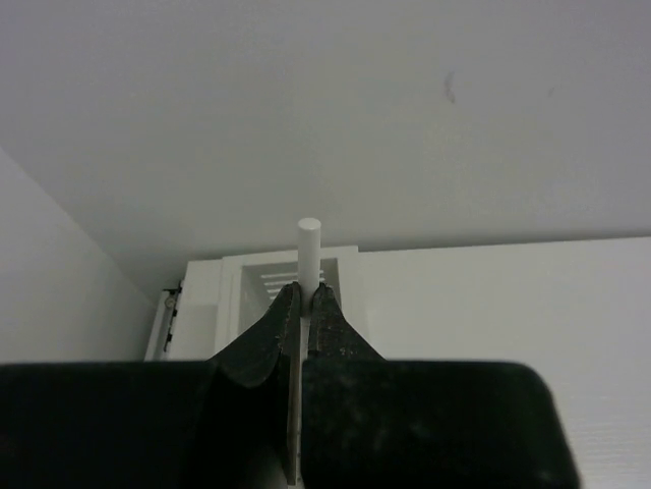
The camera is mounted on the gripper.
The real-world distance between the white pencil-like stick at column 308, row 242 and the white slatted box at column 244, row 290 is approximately 183 mm.
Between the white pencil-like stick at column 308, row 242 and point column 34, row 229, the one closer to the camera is the white pencil-like stick at column 308, row 242.
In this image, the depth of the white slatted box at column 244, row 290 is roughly 307 mm.
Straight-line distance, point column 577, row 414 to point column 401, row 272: 205 mm.
